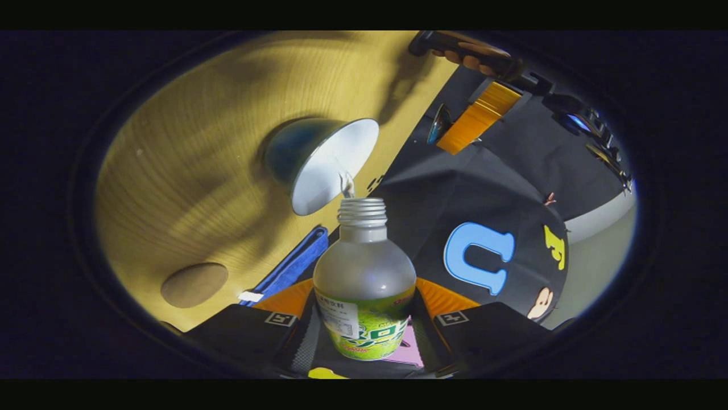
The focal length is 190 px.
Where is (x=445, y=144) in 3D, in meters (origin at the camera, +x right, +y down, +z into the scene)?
(0.097, -0.090, 0.192)

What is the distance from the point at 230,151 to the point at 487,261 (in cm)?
70.3

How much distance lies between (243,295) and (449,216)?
627 millimetres

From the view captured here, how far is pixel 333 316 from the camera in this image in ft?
0.297

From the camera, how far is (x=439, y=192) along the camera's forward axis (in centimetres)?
58.3

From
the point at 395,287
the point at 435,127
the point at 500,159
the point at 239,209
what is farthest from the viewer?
the point at 500,159

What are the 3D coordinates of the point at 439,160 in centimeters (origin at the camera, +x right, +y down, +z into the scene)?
(26.8, -20.4, 59.4)

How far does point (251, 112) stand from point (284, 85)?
32 mm

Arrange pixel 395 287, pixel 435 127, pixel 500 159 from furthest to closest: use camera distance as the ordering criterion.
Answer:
1. pixel 500 159
2. pixel 435 127
3. pixel 395 287

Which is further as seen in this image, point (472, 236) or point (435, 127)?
point (472, 236)

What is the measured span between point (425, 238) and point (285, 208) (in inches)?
19.11

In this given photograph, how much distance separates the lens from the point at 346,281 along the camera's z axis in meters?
0.087

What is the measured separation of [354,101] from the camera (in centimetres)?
17.7

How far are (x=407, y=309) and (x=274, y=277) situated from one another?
33.9cm

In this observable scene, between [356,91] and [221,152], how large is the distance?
159mm

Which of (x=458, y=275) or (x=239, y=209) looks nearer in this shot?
(x=239, y=209)

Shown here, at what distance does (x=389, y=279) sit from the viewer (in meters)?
0.090

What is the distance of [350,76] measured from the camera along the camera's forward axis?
0.436ft

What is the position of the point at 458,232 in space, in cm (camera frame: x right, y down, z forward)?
(31.0, 8.6, 54.3)

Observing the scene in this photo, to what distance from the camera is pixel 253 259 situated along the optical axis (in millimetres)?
229

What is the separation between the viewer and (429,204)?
0.592 metres

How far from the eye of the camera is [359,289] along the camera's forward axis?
85mm

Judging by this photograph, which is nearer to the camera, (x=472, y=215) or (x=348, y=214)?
(x=348, y=214)
